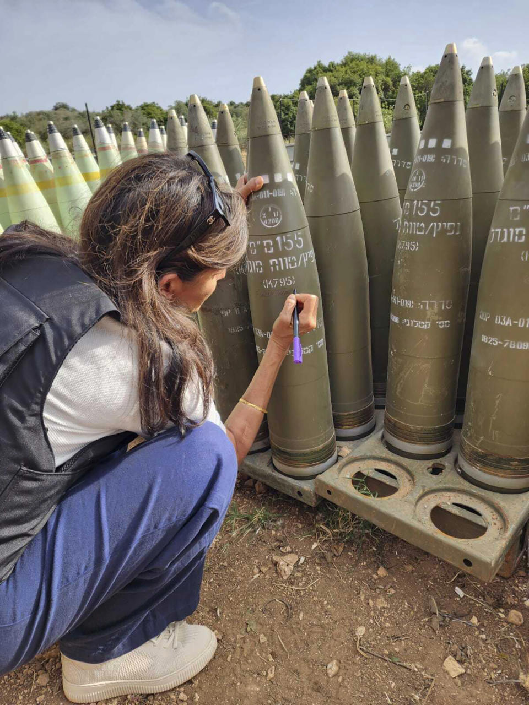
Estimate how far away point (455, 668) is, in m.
1.480
